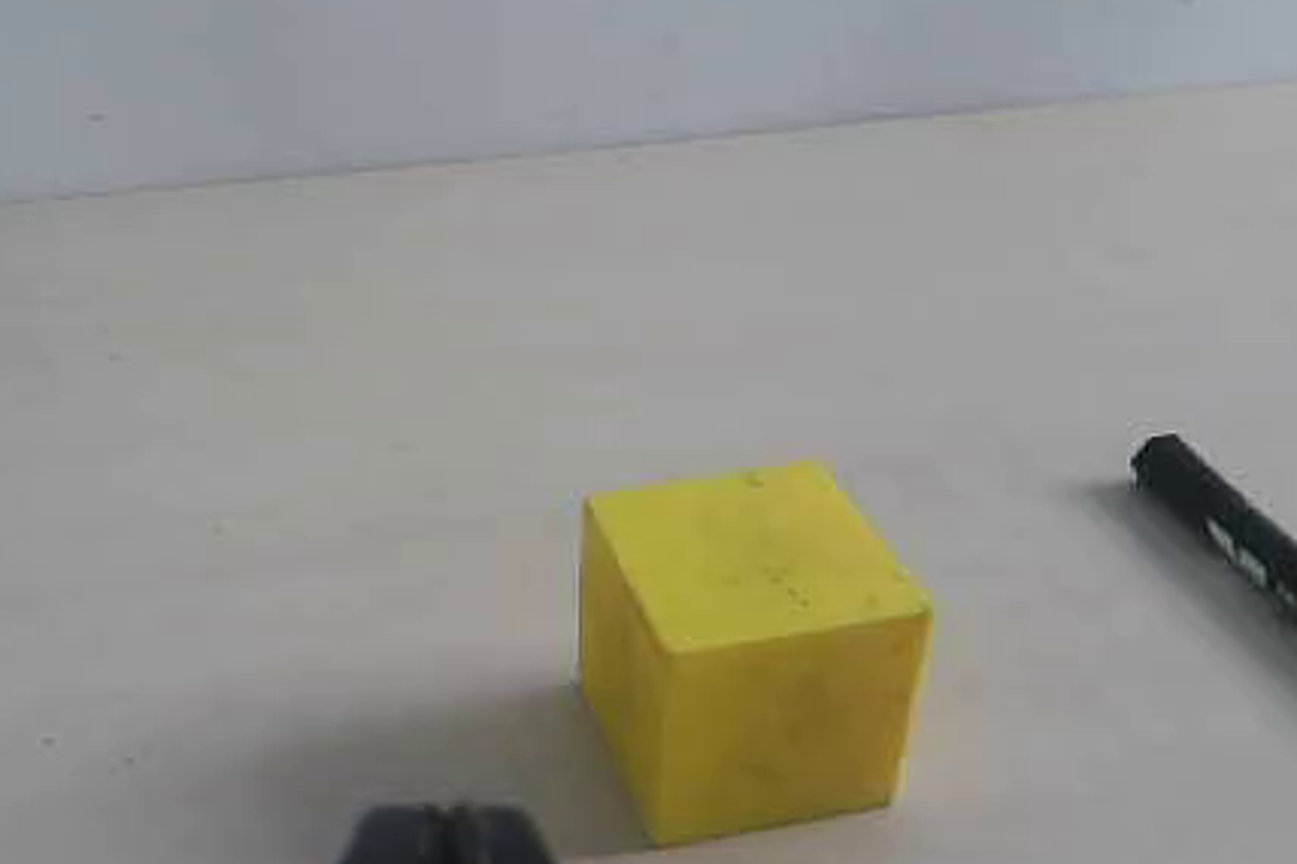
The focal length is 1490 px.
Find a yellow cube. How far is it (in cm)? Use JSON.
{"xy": [753, 644], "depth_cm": 31.1}
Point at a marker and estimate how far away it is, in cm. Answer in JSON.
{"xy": [1289, 580], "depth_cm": 39.7}
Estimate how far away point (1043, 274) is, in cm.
56.3
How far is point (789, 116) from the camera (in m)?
0.684
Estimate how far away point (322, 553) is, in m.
0.439
